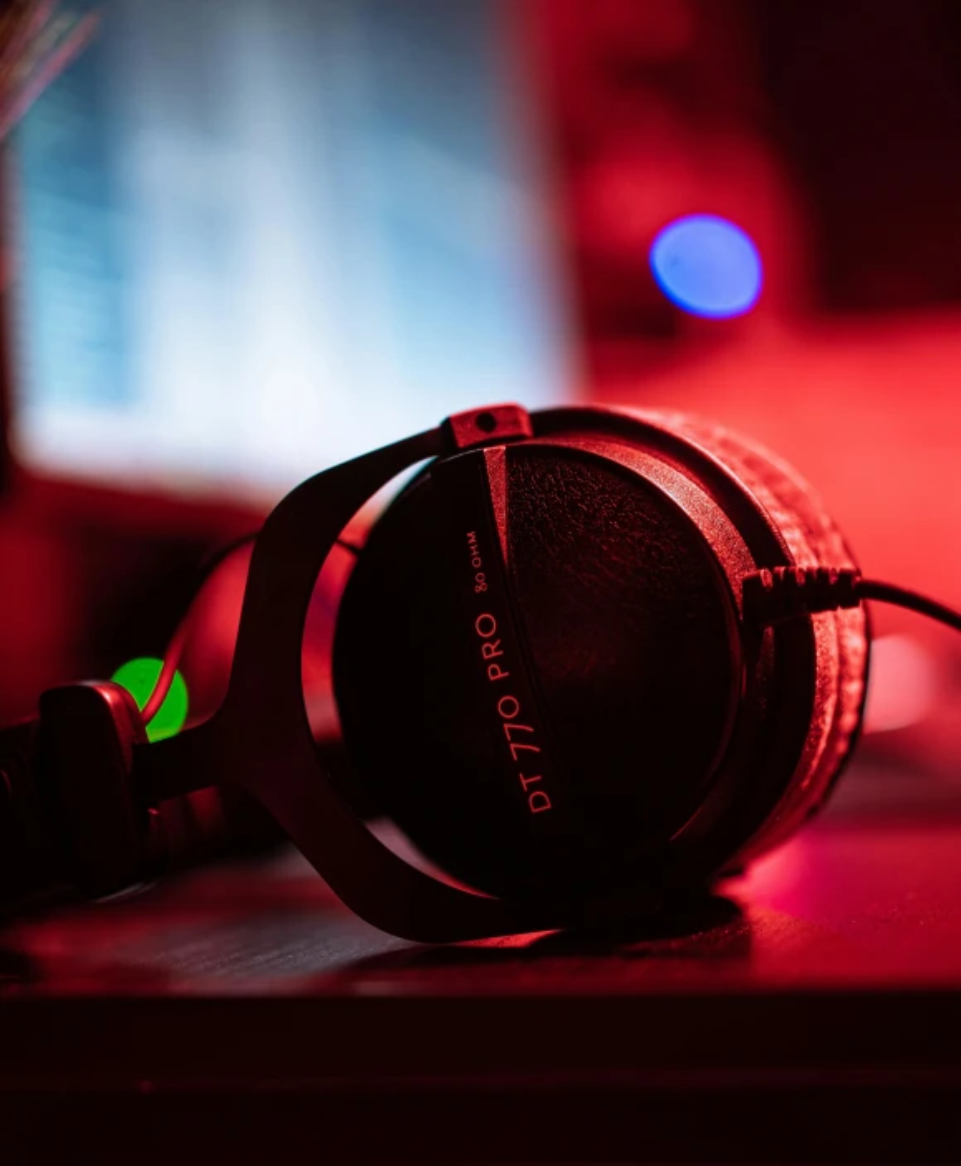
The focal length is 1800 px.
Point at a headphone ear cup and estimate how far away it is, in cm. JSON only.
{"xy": [579, 661], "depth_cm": 33.0}
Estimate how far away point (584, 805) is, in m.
0.331
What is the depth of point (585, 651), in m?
0.330
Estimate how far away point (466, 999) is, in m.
0.297
